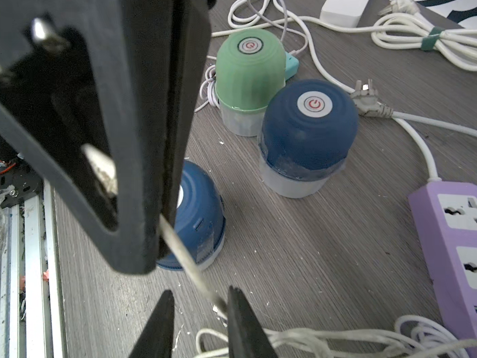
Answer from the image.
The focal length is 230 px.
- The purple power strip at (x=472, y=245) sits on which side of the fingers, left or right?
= right
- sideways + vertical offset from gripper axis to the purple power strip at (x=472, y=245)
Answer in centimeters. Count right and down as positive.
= [24.1, 6.2]
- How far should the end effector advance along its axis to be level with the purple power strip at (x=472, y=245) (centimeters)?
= 9.5
